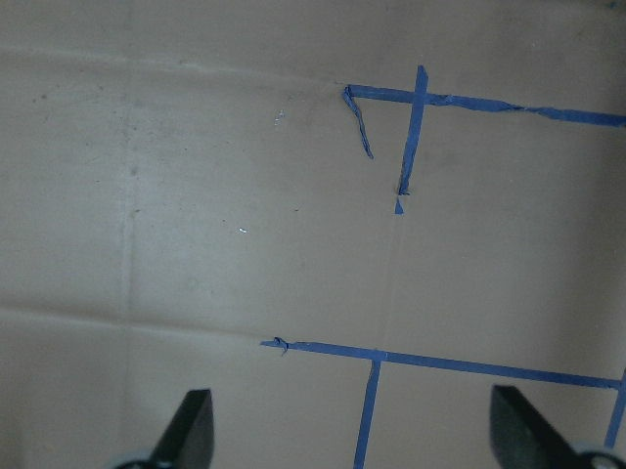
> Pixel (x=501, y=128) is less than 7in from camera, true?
nope
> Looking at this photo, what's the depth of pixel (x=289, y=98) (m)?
0.395m
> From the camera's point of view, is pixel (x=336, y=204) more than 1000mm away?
nope
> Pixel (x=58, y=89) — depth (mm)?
400mm
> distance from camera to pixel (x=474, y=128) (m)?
0.394m
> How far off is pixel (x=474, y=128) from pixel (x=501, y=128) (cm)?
2.3cm
